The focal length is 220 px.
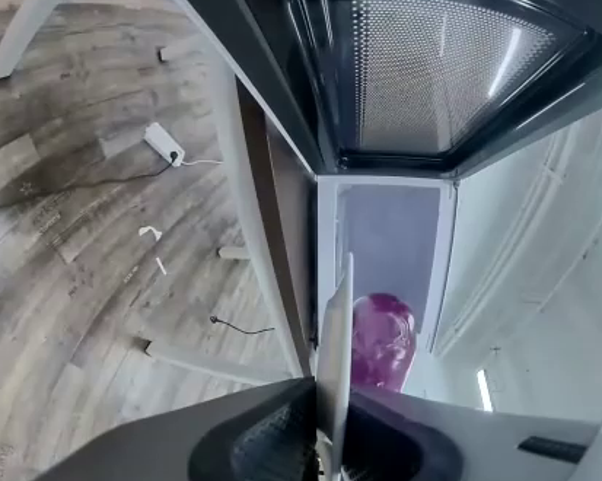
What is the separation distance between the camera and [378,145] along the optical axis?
0.838 feet

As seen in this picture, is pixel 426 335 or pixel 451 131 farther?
pixel 426 335

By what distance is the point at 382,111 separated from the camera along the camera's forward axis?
0.588ft

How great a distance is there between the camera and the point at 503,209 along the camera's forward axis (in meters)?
2.085

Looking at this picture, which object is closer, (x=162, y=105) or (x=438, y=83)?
(x=438, y=83)

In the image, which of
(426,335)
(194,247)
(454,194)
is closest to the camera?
(454,194)

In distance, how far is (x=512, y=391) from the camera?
6.468ft

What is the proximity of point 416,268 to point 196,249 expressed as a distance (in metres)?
1.105

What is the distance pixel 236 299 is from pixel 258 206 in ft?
4.655

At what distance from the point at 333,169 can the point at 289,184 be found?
3.23 inches

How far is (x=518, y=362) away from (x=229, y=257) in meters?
4.055

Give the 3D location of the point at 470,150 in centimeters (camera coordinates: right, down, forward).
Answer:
(18.5, -10.6, 19.9)

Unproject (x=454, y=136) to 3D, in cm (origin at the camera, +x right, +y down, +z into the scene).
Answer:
(15.6, -11.4, 19.0)

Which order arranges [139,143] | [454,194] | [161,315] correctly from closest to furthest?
[454,194]
[139,143]
[161,315]

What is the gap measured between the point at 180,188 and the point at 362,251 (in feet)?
3.238

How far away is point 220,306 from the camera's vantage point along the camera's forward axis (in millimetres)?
1346

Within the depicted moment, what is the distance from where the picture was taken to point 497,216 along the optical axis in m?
2.159

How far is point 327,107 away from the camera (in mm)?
180

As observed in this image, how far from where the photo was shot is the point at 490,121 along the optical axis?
0.142 m

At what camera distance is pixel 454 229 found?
12.53 inches

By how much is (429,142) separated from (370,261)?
0.226 metres

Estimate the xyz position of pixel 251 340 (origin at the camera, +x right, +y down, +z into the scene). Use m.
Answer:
(-0.430, 0.828, 1.725)
